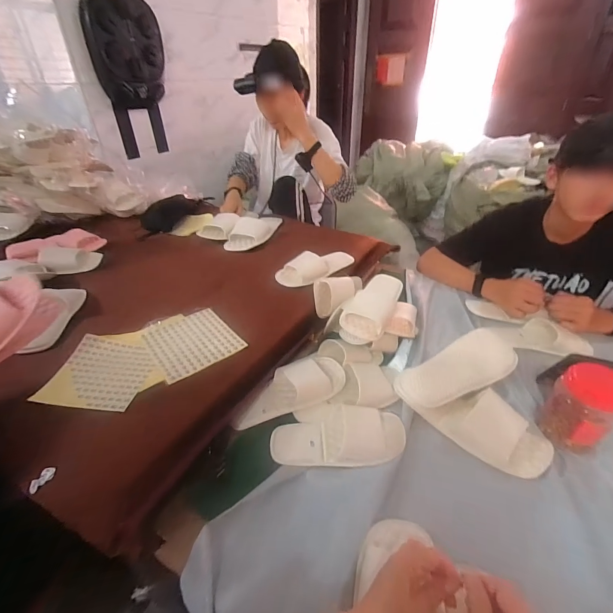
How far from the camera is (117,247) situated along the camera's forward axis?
1.02 m

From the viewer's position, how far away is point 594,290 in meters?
1.02

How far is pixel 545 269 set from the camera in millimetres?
1081

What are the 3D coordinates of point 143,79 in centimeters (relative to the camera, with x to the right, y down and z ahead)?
(-96.7, -134.6, 200.6)

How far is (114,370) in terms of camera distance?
59.1 cm

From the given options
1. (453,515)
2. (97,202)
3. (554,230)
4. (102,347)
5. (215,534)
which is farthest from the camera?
(97,202)

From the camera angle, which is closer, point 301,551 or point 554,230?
point 301,551

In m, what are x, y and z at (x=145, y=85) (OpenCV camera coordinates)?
(-0.960, -1.321, 2.019)

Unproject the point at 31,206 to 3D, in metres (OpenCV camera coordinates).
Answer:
(-0.824, -0.300, 1.015)

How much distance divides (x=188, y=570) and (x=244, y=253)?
2.504 feet

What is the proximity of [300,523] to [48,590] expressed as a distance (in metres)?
0.57

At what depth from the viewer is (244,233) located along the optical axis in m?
1.03

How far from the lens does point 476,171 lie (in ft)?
7.91

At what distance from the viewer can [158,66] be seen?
81.67 inches

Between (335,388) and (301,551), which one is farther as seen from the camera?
(335,388)

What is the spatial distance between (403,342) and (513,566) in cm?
43.2

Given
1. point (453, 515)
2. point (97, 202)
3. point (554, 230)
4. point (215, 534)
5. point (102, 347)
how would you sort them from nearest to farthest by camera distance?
point (215, 534) → point (453, 515) → point (102, 347) → point (554, 230) → point (97, 202)

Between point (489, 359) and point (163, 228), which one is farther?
point (163, 228)

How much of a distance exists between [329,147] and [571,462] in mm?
1124

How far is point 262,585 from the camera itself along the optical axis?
0.43 metres

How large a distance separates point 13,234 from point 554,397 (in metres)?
1.45

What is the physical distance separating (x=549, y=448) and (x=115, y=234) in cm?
124.0

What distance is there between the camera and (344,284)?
32.05 inches
